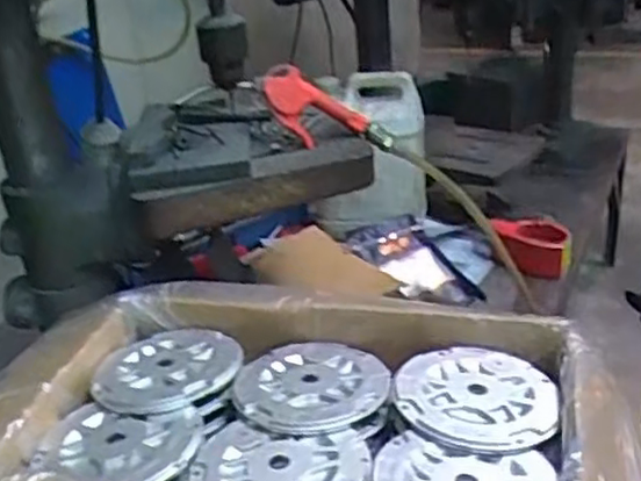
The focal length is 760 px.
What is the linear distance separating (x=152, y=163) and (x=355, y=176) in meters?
0.212

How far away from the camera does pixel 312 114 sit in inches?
34.81

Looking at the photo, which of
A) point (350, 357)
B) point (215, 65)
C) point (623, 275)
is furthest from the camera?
point (623, 275)

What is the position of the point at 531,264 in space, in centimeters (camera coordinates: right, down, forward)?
(30.5, 3.4, 110.9)

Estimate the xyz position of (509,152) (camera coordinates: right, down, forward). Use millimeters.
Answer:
(372, -173, 1508)

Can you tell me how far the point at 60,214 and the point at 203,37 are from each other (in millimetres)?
255

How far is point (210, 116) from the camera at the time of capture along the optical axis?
0.857 metres

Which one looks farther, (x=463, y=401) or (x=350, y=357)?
(x=350, y=357)

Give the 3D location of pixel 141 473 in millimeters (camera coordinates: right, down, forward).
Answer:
(-139, 180, 593)

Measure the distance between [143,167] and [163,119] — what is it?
11.1 cm

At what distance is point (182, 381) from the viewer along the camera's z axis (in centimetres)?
68.3

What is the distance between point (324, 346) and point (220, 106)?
1.011 feet

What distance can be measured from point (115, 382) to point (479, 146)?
101.9 centimetres

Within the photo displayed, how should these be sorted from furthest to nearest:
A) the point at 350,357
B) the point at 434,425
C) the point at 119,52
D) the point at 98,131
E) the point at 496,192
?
the point at 119,52 > the point at 496,192 > the point at 98,131 > the point at 350,357 > the point at 434,425

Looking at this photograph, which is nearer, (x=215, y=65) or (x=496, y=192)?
(x=215, y=65)

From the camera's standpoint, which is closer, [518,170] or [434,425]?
[434,425]

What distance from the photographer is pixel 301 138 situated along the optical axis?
84.0cm

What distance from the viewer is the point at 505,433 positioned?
59.1cm

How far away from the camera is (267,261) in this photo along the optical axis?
1.051 metres

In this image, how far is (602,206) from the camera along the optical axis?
1686 millimetres

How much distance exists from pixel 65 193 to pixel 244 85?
0.230 meters

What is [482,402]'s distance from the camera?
62.2 centimetres

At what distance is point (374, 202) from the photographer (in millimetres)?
1181
